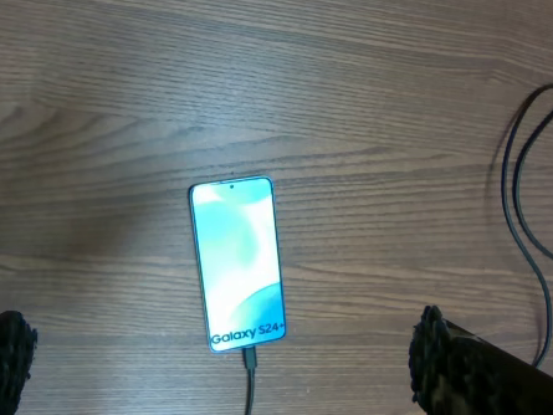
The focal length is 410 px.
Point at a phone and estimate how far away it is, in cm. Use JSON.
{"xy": [233, 210], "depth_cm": 36.2}
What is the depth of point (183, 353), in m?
0.379
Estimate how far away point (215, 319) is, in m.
0.372
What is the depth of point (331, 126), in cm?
38.1
